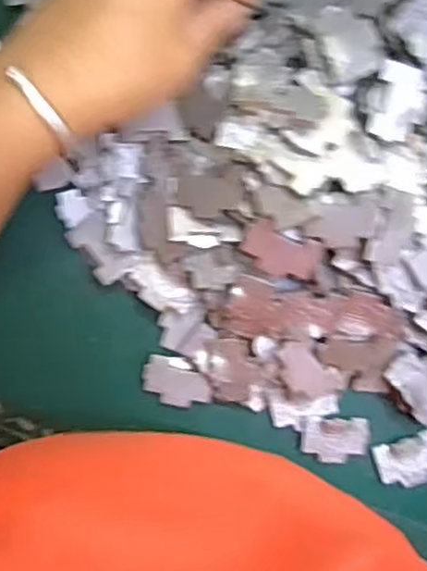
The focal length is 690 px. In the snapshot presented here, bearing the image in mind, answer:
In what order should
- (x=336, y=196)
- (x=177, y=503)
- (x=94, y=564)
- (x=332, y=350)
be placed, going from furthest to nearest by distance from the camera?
1. (x=332, y=350)
2. (x=336, y=196)
3. (x=177, y=503)
4. (x=94, y=564)

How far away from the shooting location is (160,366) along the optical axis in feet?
1.194

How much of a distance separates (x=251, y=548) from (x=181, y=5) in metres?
0.211

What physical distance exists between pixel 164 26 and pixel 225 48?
6.1cm

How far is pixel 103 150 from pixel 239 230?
0.269 feet

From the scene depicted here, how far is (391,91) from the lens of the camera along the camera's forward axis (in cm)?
32.5

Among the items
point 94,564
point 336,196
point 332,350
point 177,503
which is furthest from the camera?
point 332,350

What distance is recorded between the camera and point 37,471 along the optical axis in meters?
0.251

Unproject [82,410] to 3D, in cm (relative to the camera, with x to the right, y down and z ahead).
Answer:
(-7.0, 6.7, 36.4)

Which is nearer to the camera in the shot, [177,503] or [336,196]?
[177,503]

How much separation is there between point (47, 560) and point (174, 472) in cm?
8.6

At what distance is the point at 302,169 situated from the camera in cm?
31.7

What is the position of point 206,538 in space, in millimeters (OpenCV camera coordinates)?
(-3, 88, 241)

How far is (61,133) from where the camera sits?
0.878ft

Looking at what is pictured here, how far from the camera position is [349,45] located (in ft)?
1.062

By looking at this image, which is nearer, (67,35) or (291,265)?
(67,35)

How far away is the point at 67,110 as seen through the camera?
0.861ft

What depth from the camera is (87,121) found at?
269mm

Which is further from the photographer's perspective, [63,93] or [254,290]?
[254,290]

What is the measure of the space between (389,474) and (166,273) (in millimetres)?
164

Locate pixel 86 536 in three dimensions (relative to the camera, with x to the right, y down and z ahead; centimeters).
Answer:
(-4.0, 7.9, 21.6)

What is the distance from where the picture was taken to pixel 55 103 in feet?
0.853

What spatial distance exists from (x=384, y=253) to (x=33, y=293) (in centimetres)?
18.0
